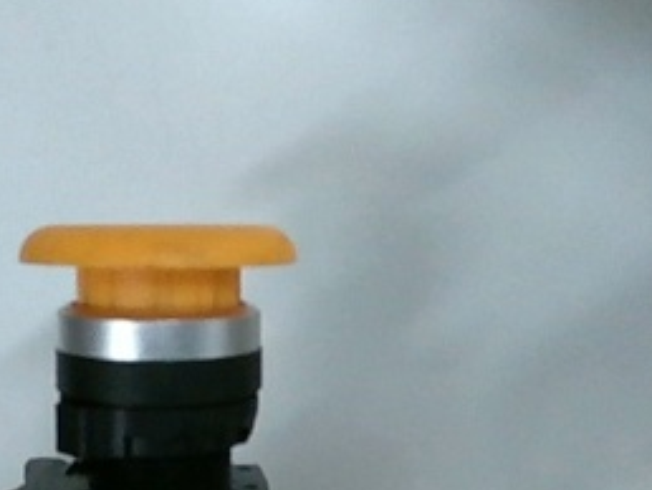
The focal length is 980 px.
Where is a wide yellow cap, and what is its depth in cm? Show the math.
Position in the image: (137, 268)
Endpoints: (157, 226), (157, 316)
Apparent size = 316 − 226 = 90 px
Physical size ≈ 1.3 cm
Distance = focal length × physical size / apparent size = 980 × 1.3 / 90 = 14.2 cm
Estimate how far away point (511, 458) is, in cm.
19.9
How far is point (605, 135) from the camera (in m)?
0.188
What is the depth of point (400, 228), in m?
0.193
